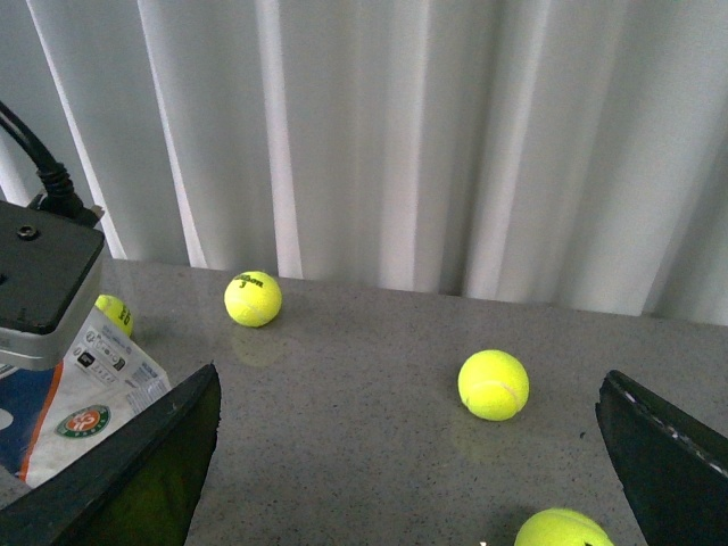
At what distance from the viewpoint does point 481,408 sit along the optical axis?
43.0 centimetres

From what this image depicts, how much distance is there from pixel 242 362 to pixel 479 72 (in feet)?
1.401

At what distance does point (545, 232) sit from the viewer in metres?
0.590

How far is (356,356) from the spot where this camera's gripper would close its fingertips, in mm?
438

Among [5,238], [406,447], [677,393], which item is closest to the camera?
[5,238]

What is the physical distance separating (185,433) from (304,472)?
34.6 cm

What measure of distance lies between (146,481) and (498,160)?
541 mm

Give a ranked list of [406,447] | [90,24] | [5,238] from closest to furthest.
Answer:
[5,238], [406,447], [90,24]

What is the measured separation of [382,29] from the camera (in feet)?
1.617

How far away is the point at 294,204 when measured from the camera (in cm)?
60.6

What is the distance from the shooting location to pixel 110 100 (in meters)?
0.588

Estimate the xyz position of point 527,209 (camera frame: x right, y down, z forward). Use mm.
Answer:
(204, -86, 566)

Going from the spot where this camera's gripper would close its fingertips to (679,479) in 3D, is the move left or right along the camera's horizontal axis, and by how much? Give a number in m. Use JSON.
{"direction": "right", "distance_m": 0.046}

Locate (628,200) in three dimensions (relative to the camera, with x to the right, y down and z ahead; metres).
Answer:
(0.323, -0.095, 0.550)

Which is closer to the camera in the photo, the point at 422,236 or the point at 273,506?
the point at 273,506

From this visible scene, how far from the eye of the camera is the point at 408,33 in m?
0.484

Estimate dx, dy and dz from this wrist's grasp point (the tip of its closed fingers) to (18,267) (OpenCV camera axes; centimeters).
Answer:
(-13.7, -2.7, 6.8)

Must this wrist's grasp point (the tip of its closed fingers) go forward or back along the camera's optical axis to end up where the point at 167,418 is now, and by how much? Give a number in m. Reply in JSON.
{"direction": "back", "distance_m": 0.021}

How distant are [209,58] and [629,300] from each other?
62.6 centimetres

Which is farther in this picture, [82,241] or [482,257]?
[482,257]

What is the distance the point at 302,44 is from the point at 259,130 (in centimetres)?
12.3

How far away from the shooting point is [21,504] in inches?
2.44

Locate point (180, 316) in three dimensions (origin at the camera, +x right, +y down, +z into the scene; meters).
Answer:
(-0.243, 0.050, 0.595)

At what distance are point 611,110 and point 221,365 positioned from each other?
0.529 metres

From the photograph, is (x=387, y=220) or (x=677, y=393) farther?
(x=387, y=220)

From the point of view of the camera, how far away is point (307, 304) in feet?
2.058

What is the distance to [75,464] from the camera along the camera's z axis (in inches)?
2.73
